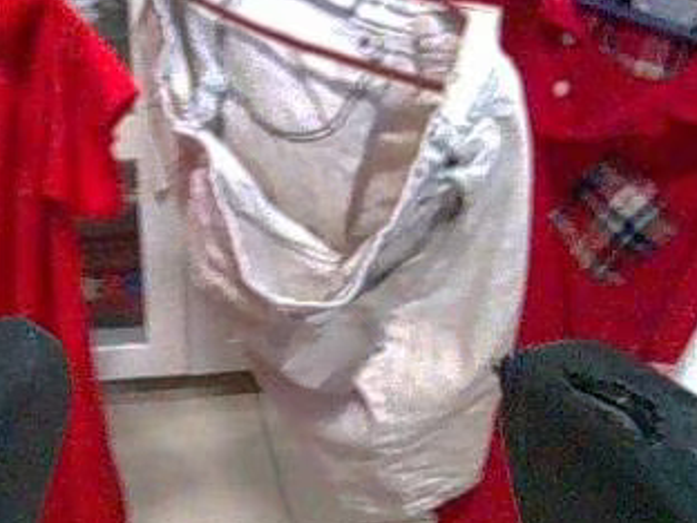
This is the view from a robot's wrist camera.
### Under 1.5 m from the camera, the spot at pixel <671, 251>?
yes

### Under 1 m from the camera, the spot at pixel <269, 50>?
yes

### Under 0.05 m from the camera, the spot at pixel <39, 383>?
no

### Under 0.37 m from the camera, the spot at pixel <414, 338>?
no

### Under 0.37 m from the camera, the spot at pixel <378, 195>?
no

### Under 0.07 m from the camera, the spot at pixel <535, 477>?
no

